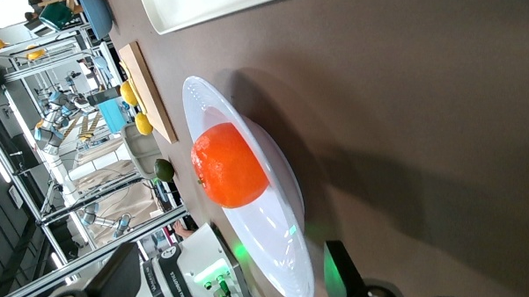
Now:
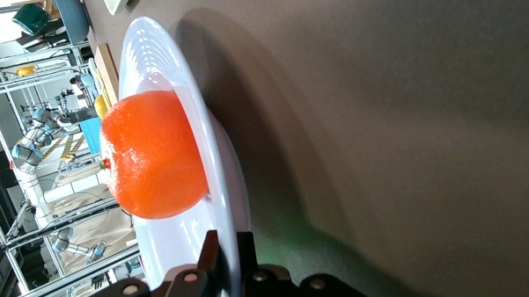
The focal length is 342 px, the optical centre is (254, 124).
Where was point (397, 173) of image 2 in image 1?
[370, 166]
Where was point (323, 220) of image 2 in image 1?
[335, 188]
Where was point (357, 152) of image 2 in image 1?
[351, 155]
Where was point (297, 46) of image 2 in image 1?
[318, 98]
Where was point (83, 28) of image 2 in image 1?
[108, 25]
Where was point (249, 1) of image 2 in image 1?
[287, 66]
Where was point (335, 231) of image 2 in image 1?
[342, 194]
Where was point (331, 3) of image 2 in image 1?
[335, 85]
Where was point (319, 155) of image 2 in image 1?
[331, 154]
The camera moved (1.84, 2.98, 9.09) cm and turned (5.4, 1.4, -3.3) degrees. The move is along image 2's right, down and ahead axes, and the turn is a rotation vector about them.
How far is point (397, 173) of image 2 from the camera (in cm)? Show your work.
In image 1: (370, 166)
Lens distortion: small
Without the rotation = (370, 166) rotated by (-5.4, -1.4, 3.3) degrees = (359, 205)
Shift in x = 359 − 397 = -38 px
Pixels from centre = 359 − 254 = 105 px
Depth = (focal length × move right − pixels from centre × move ahead) ÷ shift = (342 × 1.84 − 105 × 9.09) ÷ (-38) = (629.28 − 954.45) ÷ (-38) = -325.17 ÷ (-38) = 8.6 cm
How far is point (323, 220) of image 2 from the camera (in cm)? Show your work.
In image 1: (335, 188)
Lens distortion: small
Without the rotation = (335, 188) rotated by (-5.4, -1.4, 3.3) degrees = (323, 226)
Shift in y = 226 − 220 = 6 px, too small to triangulate
Depth ≈ 12.5 cm
